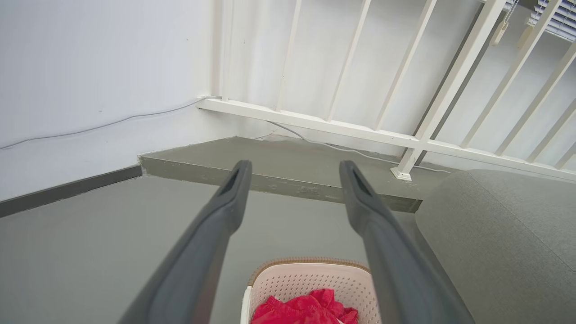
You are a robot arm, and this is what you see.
Please identify which of the white railing located at (350, 126) and the basket located at (311, 275) is nearest the camera.
=> the basket
Are the camera and the spot at (112, 126) separated by more than 26 cm? Answer yes or no.
=> yes
Say the depth of the spot at (47, 199). Roughly is fine.
=> about 55 cm
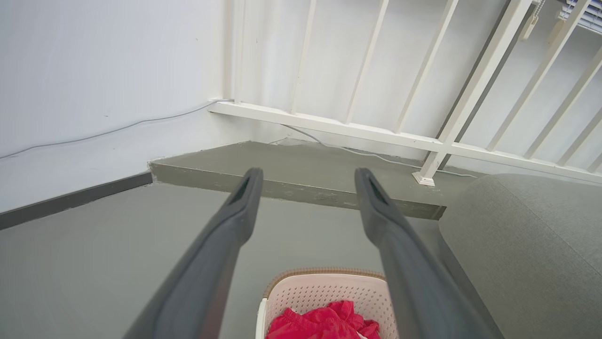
Please identify which of the basket located at (324, 286) and the white railing located at (423, 141) is nearest the camera.
=> the basket
Are the camera and the spot at (484, 21) separated by more than 150 cm? Answer yes or no.
=> no
Say the depth of the spot at (131, 157). Roughly is fine.
=> about 64 cm
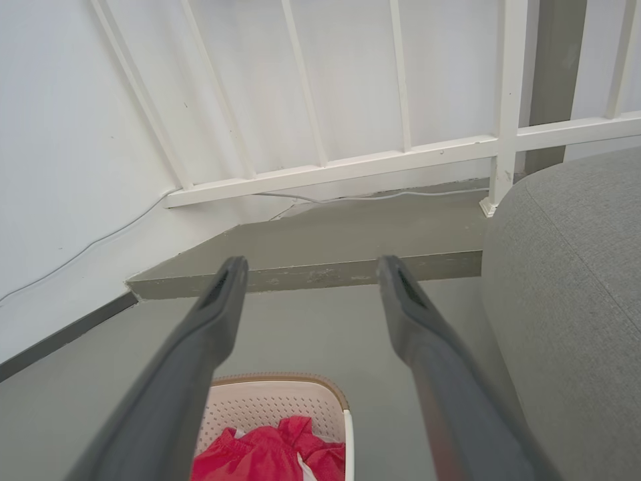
Please identify which of the spot at (591, 393) and the basket located at (274, 404) is nearest the camera.
=> the spot at (591, 393)
Are the camera and the spot at (167, 36) separated by more than 34 cm? Answer yes or no.
=> yes
Say the depth of the spot at (489, 140). Roughly is fine.
=> about 67 cm
